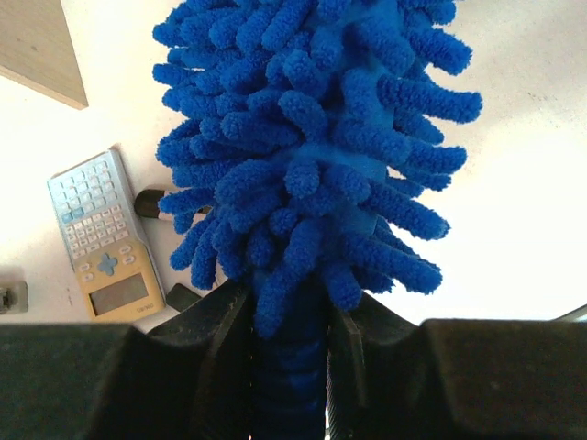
1. Depth estimate for the spot at pixel column 265, row 249, please.
3.9 inches
2. At what distance from the camera does the spot at pixel column 309, row 98 appear?
3.5 inches
3. Figure out whether the spot at pixel column 72, row 238 or the spot at pixel column 345, row 154 is nearer the camera.
the spot at pixel column 345, row 154
